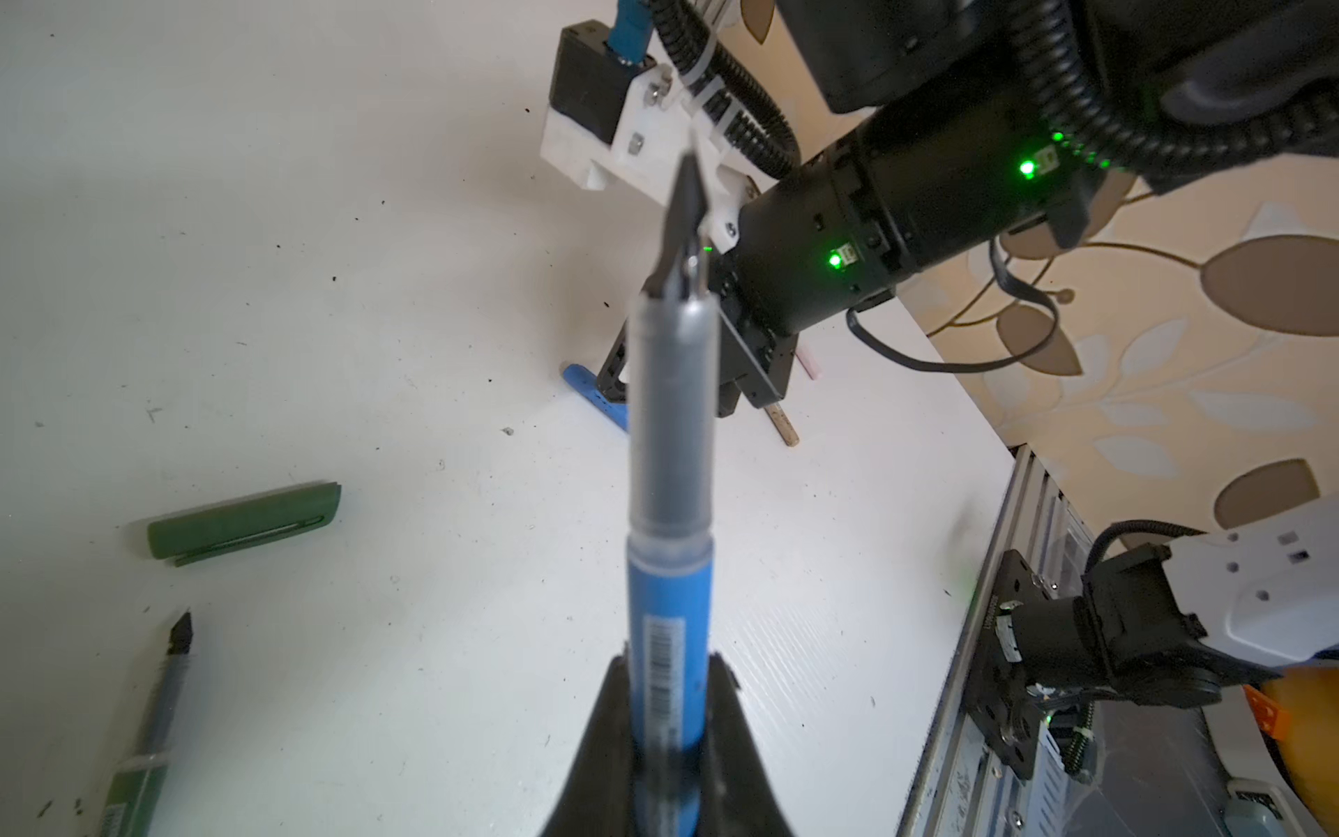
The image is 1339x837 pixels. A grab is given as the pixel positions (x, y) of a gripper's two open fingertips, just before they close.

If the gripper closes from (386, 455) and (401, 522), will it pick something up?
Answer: No

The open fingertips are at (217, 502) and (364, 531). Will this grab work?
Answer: No

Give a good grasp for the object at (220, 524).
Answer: [[250, 478], [268, 576]]

